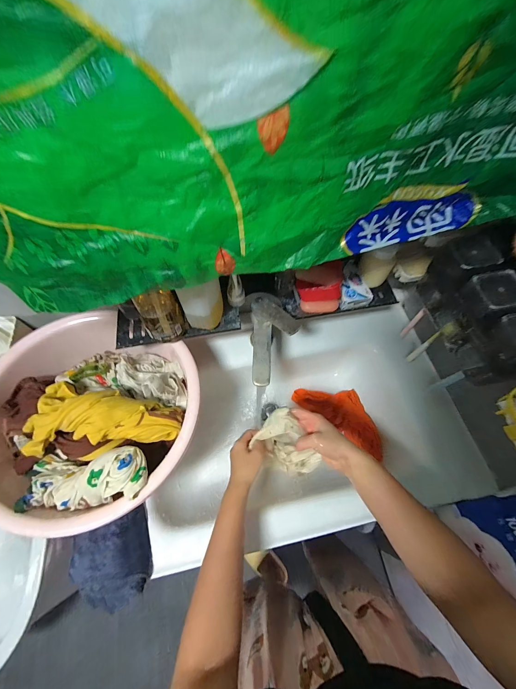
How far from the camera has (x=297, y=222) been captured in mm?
289

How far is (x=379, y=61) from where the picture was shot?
188mm

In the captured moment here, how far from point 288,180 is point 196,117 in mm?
91

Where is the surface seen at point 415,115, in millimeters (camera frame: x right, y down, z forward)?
(134, -194, 226)

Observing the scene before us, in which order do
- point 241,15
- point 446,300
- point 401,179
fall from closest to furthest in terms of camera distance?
point 241,15, point 401,179, point 446,300

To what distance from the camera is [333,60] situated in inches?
7.08

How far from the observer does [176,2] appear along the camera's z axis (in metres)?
0.147

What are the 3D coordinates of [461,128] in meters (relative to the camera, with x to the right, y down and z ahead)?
(0.190, -0.202, 0.248)

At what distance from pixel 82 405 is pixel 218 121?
425 millimetres

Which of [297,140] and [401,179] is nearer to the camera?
[297,140]

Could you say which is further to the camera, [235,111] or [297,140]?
[297,140]

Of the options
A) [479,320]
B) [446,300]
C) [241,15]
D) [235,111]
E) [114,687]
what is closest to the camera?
[241,15]

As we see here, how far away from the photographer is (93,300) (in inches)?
12.80

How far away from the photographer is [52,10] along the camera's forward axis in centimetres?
13.8

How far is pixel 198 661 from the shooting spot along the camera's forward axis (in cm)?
29.0

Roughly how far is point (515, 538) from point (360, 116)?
0.651 m

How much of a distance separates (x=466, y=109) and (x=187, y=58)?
0.238 metres

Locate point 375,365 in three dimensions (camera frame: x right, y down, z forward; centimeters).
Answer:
(31.0, 5.6, 70.1)

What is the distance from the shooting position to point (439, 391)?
24.98 inches

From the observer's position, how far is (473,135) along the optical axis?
0.256 metres

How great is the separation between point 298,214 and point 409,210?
0.481ft

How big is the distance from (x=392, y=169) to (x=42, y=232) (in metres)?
0.343

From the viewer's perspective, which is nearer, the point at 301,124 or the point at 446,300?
the point at 301,124
